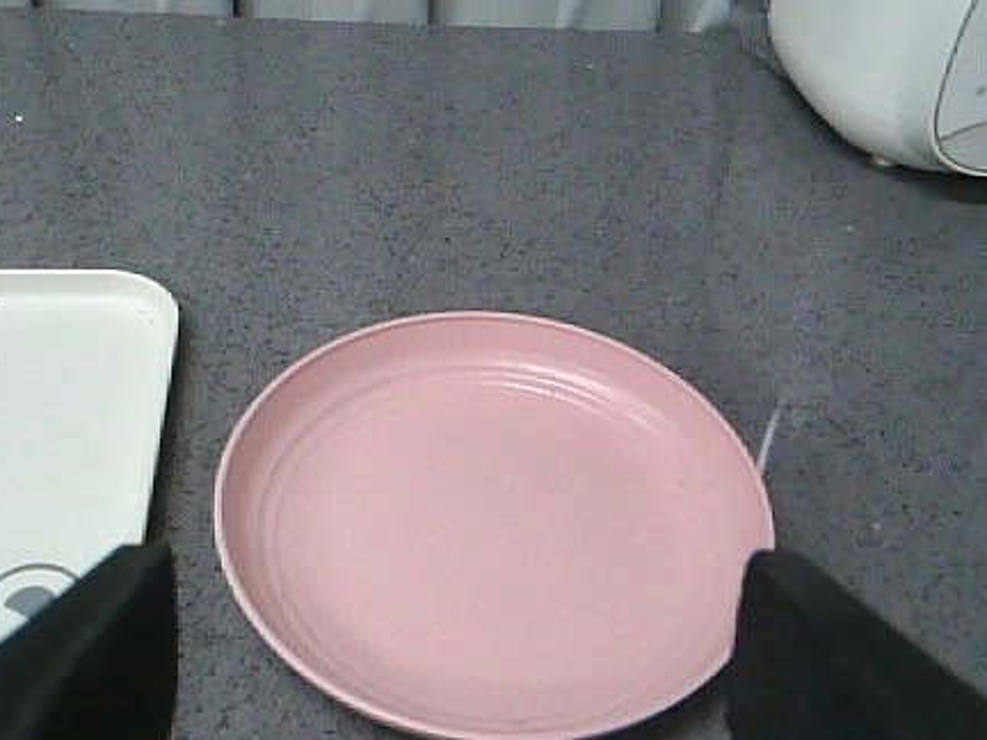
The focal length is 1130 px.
Q: What forward advance puts the fingertips level with the pink plate located at [492, 526], in cm?
A: ~26.9 cm
Q: The pink plate located at [492, 526] - right of the hand or not? (Y/N)
A: Y
